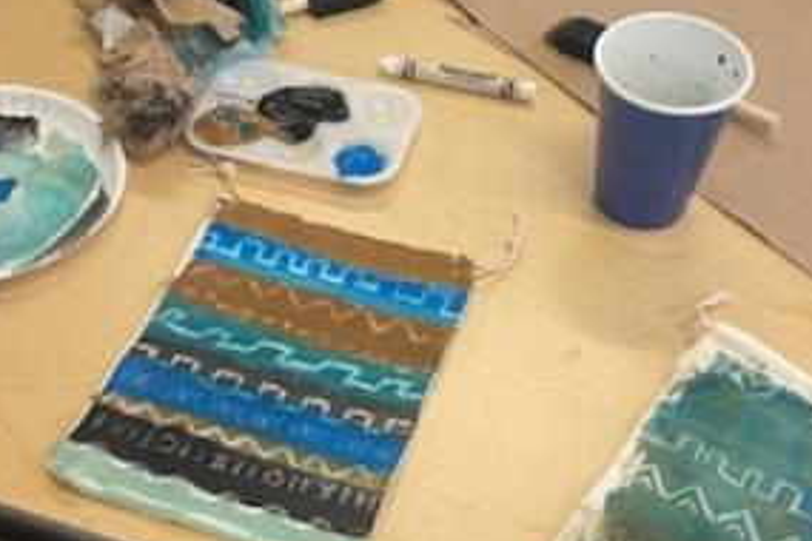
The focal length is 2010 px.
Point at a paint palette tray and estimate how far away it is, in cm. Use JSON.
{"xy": [306, 123], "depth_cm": 126.7}
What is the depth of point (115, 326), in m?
1.15
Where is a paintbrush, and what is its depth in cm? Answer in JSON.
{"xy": [585, 49], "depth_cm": 132.7}
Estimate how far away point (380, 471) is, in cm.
108.9
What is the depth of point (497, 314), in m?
1.17
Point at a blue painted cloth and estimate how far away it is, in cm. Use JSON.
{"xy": [272, 385], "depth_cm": 112.9}
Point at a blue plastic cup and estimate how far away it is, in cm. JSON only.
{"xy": [662, 112], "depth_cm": 115.4}
